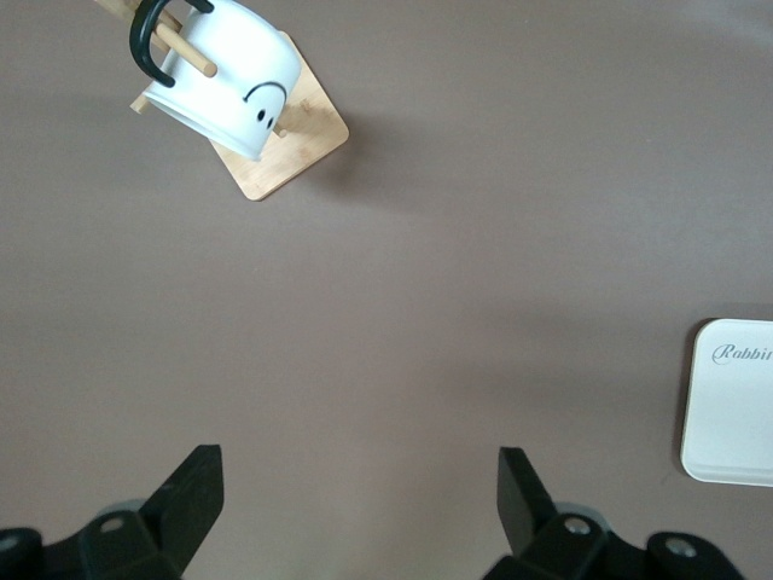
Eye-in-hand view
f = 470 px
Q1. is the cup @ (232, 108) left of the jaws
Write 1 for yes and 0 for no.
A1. 1

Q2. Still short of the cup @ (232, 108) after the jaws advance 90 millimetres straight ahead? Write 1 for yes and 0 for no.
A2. 1

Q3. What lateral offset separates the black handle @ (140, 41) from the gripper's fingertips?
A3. Left: 0.149 metres

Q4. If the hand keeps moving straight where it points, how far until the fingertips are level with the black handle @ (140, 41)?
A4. 0.151 metres

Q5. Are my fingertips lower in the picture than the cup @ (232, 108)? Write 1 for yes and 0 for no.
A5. 1

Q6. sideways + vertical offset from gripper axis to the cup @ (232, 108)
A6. Left: 0.103 metres / up: 0.180 metres

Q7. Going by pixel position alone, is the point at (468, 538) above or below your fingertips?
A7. Below

